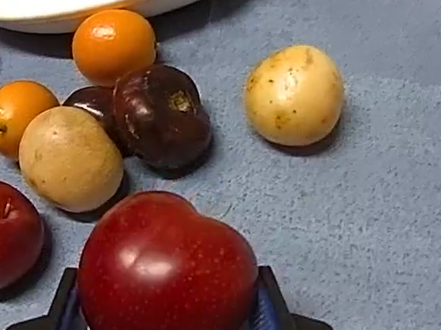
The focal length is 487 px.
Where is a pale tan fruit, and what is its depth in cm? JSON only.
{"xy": [293, 95], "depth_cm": 16.4}
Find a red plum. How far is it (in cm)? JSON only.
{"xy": [167, 279], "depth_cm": 9.9}
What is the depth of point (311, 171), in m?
0.174
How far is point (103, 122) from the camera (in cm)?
18.6
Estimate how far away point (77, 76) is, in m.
0.244
